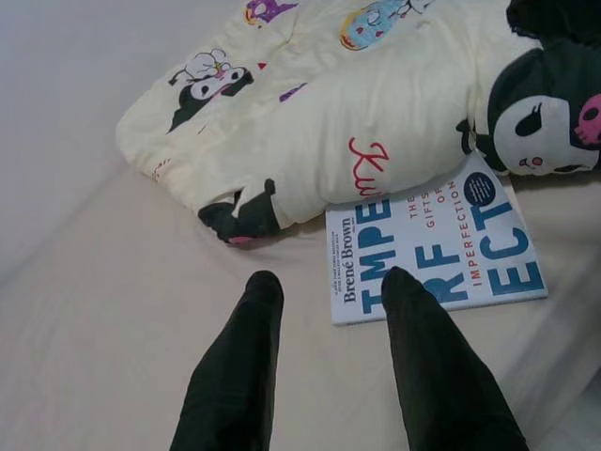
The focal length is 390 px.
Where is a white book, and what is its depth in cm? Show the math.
Pixel: (435, 246)
Edges: (326, 249), (521, 223)
Apparent size = √((521 − 326)² + (249 − 223)²) = 197 px
Physical size ≈ 19.7 cm
Distance = focal length × physical size / apparent size = 390 × 19.7 / 197 = 39.0 cm
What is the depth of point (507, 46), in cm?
33.2
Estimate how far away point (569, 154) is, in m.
0.33
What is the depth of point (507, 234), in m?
0.36
